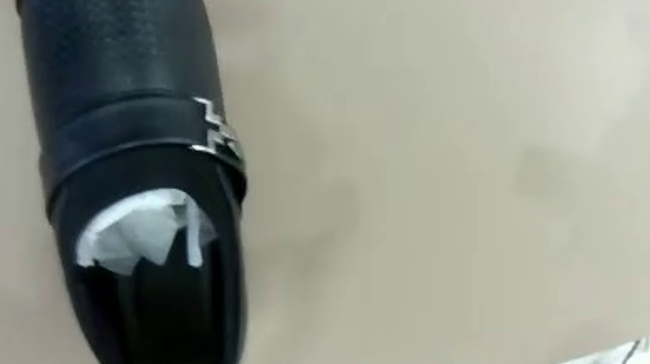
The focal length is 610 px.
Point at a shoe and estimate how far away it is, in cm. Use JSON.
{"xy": [142, 166], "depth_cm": 21.2}
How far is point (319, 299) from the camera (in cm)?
34.5
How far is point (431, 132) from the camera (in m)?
0.33
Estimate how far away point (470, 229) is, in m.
0.35
